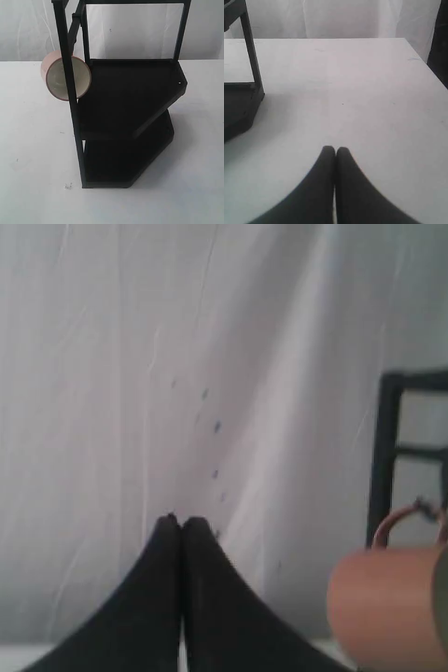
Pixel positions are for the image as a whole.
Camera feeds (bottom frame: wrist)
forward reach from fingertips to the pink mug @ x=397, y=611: 0.147 m
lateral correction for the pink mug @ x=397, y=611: right
